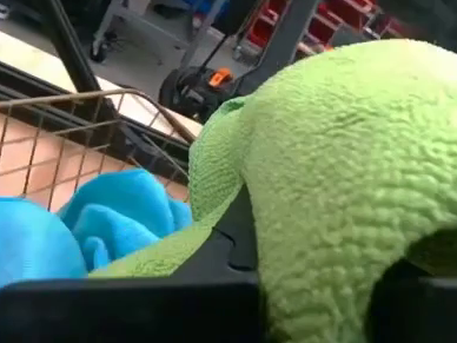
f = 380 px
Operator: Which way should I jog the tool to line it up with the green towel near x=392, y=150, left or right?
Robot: Right
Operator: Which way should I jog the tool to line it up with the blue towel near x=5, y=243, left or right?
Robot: Left
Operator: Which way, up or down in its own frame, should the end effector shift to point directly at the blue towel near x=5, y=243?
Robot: Down
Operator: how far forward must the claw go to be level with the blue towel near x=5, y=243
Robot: Approximately 10.9 cm
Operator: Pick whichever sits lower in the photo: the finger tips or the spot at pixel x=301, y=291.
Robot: The spot at pixel x=301, y=291
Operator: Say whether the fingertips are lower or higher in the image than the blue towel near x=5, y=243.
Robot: Higher
